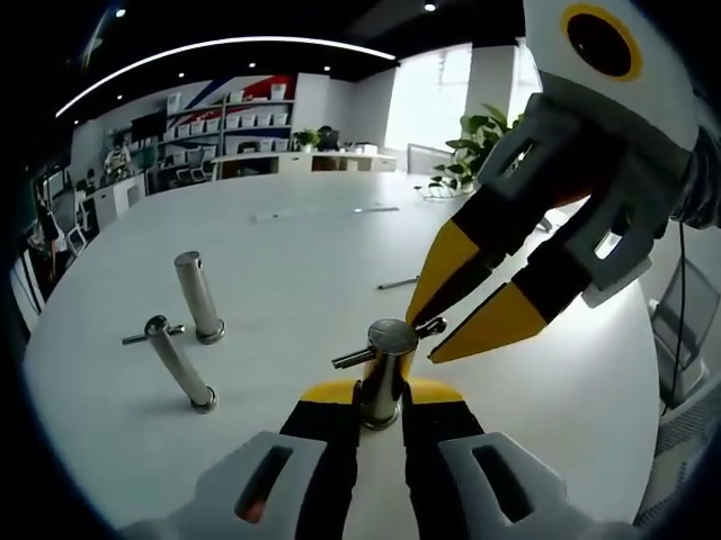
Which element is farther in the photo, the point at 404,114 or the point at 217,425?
the point at 404,114

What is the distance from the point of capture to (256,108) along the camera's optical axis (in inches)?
139.33

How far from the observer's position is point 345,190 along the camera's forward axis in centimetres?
61.2

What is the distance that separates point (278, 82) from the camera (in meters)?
3.51

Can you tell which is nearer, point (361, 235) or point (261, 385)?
point (261, 385)

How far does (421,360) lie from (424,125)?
3867mm

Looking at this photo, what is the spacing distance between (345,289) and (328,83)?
227.42 inches

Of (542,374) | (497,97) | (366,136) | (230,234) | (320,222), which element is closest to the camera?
(542,374)

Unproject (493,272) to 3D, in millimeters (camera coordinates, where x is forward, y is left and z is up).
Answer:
(291, -157, 3)

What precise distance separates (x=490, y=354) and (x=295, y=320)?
15.6 centimetres

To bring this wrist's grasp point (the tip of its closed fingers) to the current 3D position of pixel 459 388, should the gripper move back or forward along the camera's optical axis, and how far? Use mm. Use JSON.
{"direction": "forward", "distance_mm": 22}

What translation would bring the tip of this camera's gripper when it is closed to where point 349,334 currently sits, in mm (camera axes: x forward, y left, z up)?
(56, 23, 15)

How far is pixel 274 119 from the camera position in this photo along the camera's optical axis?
3774mm

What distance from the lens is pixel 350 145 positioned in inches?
140.70

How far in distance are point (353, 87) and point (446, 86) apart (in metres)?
2.82

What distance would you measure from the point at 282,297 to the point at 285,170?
2.68m

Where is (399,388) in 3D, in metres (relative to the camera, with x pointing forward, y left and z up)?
(0.097, -0.010, -0.050)

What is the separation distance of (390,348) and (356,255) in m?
0.20

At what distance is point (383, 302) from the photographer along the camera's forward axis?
0.21 metres

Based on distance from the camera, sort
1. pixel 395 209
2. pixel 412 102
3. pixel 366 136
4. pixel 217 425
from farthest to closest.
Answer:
pixel 366 136 → pixel 412 102 → pixel 395 209 → pixel 217 425

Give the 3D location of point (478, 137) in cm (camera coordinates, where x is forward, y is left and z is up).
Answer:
(67.5, -35.4, 47.7)

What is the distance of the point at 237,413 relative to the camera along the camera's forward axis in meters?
0.10

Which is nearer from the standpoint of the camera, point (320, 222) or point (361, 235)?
point (361, 235)

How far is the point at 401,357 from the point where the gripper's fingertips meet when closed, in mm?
43

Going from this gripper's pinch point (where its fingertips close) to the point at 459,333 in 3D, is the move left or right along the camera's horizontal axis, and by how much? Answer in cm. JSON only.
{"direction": "right", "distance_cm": 2.7}

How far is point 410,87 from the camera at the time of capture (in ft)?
10.15

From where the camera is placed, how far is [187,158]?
3.19m
